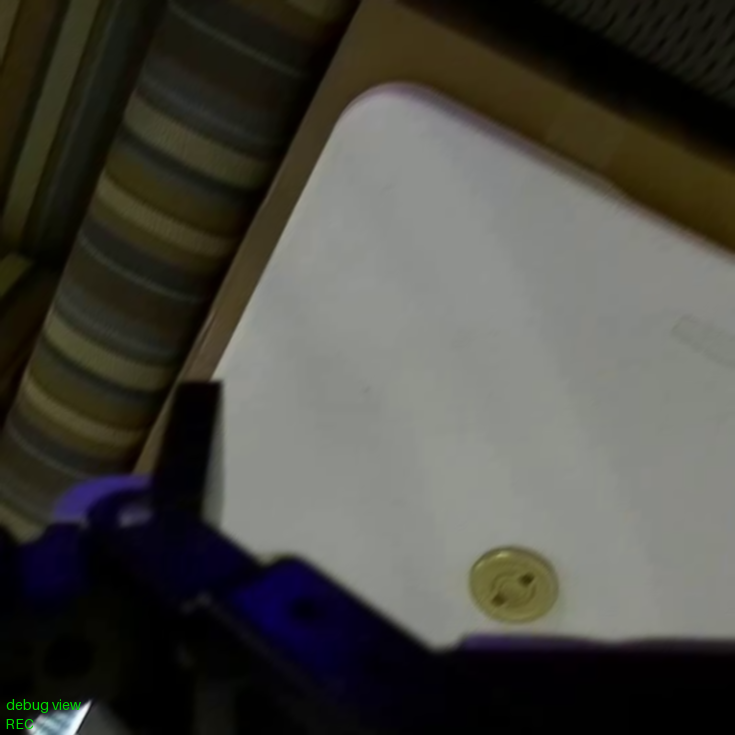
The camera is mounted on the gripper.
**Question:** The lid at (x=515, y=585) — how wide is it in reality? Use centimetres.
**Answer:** 6.8 centimetres

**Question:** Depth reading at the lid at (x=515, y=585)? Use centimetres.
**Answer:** 77.5 centimetres

